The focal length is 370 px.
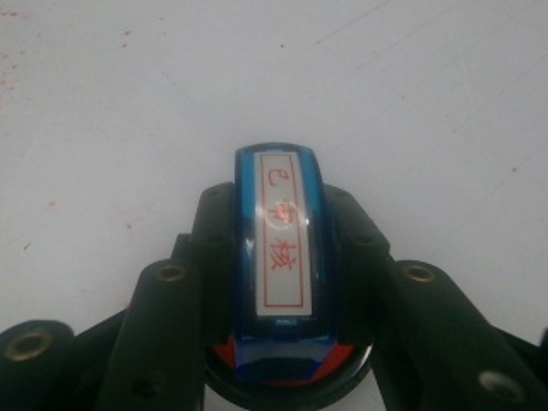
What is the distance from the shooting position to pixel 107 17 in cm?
22.4

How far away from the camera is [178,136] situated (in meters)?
0.175

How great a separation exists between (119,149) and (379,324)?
14.2 cm

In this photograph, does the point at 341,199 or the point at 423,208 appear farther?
the point at 423,208

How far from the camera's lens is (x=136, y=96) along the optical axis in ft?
0.618

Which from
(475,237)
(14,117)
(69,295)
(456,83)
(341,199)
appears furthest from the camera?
(456,83)

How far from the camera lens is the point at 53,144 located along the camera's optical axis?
0.556ft

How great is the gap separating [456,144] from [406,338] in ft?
0.462

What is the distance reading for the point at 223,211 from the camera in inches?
3.55

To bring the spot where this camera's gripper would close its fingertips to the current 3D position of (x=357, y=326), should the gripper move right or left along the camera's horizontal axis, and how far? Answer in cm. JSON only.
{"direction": "right", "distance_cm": 1.9}

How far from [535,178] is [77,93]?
222 millimetres

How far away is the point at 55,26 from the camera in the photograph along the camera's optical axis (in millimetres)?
218

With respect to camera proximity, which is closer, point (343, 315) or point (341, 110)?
point (343, 315)

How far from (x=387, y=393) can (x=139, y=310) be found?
0.157 ft

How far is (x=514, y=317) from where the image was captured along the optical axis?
0.137 meters

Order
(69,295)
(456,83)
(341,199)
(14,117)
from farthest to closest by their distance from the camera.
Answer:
(456,83), (14,117), (69,295), (341,199)

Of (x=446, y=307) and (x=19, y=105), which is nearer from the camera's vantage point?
(x=446, y=307)

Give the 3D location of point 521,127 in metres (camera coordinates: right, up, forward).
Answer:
(0.117, 0.037, 0.186)

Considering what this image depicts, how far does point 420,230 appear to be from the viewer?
0.154 m

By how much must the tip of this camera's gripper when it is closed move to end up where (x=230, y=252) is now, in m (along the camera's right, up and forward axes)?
(-0.009, -0.004, -0.033)

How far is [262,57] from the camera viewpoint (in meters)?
0.208

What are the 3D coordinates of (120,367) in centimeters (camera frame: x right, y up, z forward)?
(-2.1, -2.3, 5.0)

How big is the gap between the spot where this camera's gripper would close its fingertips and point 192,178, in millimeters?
64

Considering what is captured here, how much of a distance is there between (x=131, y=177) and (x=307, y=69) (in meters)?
0.110

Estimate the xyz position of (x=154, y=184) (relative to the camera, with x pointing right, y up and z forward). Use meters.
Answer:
(-0.053, 0.009, 0.160)

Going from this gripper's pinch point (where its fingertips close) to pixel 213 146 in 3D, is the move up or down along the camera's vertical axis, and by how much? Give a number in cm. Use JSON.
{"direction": "up", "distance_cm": 3.4}
